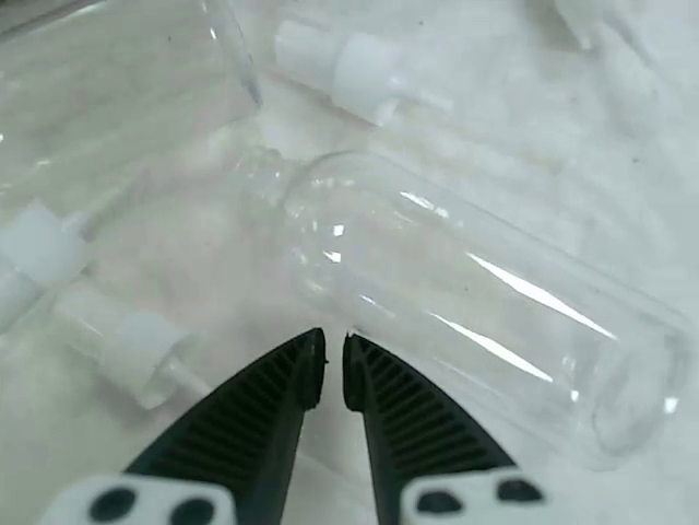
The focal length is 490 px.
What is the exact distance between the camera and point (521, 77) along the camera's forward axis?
0.149 metres

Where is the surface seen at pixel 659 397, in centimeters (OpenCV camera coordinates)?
(8.4, 3.8, 13.8)

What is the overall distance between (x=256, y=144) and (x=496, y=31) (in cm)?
8.2

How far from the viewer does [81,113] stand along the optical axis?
15.8 centimetres

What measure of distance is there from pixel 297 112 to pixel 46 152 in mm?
81

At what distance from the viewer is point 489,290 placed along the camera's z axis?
0.468ft

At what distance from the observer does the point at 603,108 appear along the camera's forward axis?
0.479ft

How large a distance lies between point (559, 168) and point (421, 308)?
0.058m

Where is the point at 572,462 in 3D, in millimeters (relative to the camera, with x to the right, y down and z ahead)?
(60, 56, 139)

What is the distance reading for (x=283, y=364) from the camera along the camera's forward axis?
4.54 inches

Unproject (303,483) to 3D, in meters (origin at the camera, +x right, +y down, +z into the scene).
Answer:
(-0.016, 0.063, 0.141)

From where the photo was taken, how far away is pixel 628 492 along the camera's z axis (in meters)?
0.137

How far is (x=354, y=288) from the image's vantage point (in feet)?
0.480

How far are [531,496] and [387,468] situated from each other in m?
0.024

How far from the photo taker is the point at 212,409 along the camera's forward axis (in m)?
0.098

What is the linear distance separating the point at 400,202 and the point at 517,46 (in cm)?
5.9

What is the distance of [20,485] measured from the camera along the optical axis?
0.143 meters

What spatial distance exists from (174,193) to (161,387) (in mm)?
60
